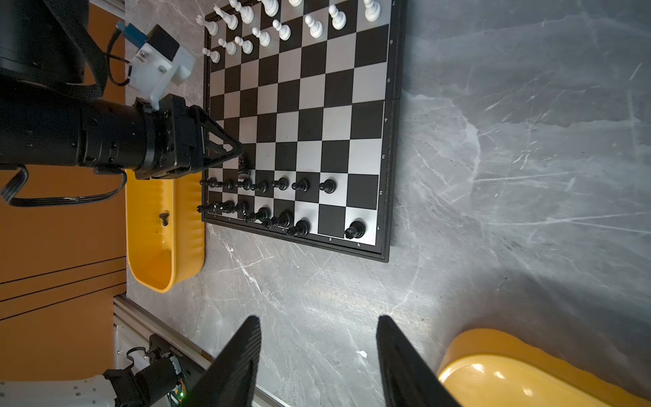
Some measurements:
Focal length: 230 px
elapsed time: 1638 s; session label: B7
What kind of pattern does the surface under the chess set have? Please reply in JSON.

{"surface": "grey", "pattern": "marble-like with pale veins"}

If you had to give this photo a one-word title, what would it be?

Chess

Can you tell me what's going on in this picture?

A black robot arm reaches over a chessboard set with black and white pieces on a grey marbled surface, with yellow containers nearby.

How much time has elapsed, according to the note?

1638 s

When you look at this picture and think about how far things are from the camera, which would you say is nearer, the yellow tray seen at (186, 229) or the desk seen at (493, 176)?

the desk

